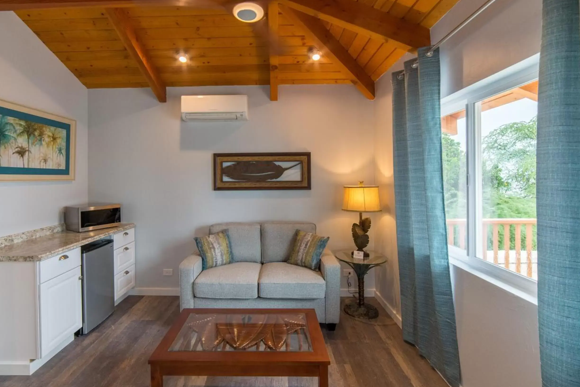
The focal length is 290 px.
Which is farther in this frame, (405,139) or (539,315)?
(405,139)

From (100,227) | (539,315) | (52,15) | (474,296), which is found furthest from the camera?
(100,227)

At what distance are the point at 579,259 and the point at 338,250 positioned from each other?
2.28m

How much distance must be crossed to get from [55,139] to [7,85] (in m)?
0.68

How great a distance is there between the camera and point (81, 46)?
2.78 m

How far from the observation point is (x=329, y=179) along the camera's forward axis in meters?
3.60

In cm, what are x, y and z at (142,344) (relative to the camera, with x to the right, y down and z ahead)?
(-128, 130, 248)

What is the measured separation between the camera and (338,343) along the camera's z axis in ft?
8.59

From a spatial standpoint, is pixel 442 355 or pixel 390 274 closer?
pixel 442 355

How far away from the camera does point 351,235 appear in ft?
11.9

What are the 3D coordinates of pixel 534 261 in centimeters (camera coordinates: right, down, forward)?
(132, 36, 172)

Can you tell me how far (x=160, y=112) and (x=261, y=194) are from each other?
5.35 ft

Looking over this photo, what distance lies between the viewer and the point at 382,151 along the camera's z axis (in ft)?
10.9

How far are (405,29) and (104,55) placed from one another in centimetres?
301

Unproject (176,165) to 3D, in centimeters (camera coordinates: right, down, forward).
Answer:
(-144, -35, 349)

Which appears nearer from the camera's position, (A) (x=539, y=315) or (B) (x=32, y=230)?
(A) (x=539, y=315)

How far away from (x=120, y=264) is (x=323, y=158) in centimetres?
265

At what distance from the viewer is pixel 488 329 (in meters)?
1.82

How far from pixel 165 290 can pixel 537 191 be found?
363 centimetres

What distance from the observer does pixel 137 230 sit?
3.50m

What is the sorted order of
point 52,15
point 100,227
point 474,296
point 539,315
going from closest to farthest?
point 539,315 < point 474,296 < point 52,15 < point 100,227

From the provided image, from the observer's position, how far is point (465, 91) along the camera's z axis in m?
2.01

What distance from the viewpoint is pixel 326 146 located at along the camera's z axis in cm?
358
